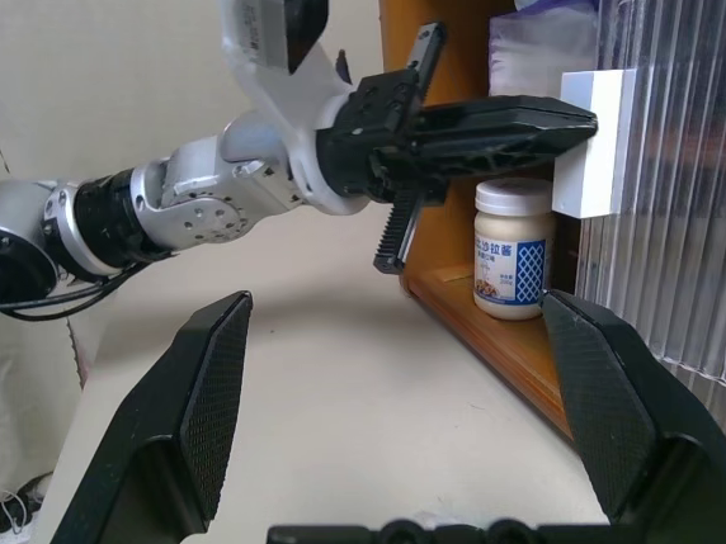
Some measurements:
Estimate depth: the spot at (693, 69).
Answer:
16.1 cm
How much distance separates the camera from the white handle located at (592, 141)?
Answer:
18.8 cm
Check whether the spot at (433, 175) lies at a greater depth than the spot at (130, 354). True or false?
Answer:
false
